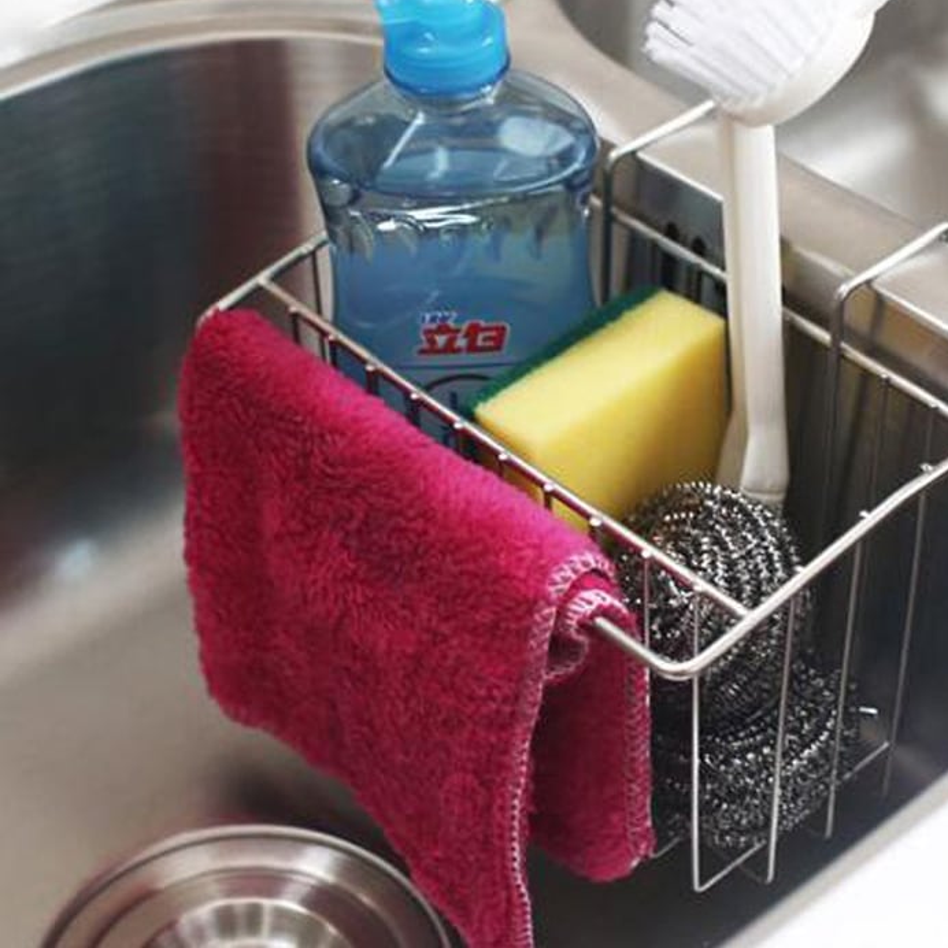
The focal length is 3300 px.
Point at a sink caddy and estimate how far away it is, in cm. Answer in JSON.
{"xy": [832, 502], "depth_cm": 101.2}
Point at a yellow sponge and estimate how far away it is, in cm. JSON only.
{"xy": [619, 403], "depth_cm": 93.9}
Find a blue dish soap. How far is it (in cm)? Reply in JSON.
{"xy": [452, 195], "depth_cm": 97.2}
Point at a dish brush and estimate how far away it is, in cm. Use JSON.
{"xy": [761, 81], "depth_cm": 89.3}
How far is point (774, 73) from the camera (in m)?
0.890
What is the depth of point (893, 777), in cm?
104.4
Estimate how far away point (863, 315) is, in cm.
97.2
